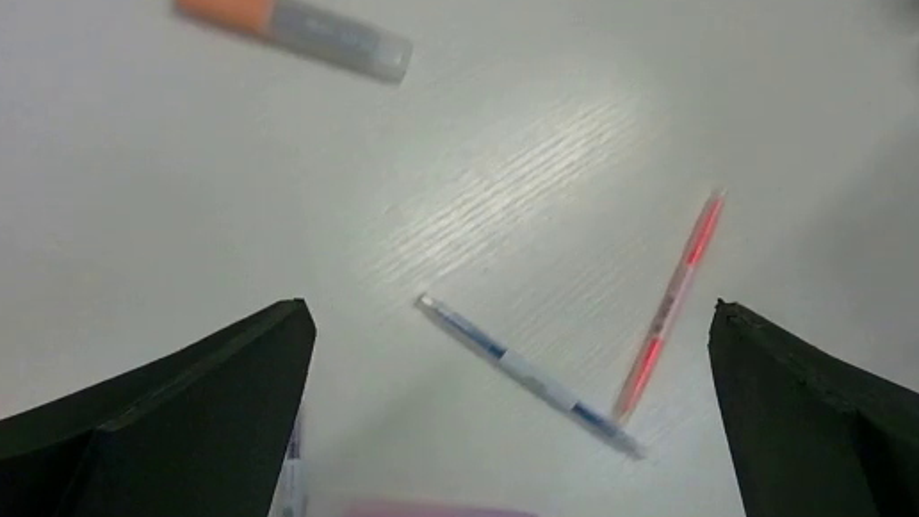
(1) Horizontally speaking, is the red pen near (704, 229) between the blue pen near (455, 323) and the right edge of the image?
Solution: Yes.
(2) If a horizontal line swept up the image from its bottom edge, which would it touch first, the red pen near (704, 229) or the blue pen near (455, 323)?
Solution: The blue pen.
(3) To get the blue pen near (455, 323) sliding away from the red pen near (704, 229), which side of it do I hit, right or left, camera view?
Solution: Right.
